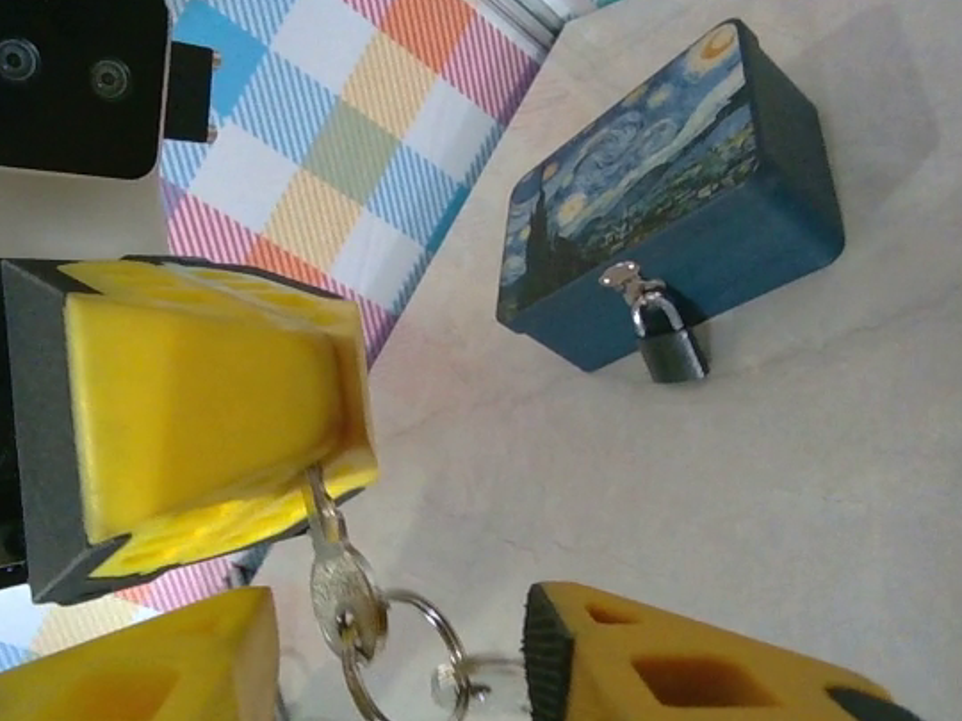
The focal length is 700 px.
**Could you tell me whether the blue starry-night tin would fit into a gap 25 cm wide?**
yes

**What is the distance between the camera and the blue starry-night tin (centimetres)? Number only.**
35.1

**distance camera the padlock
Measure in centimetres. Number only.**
36.9

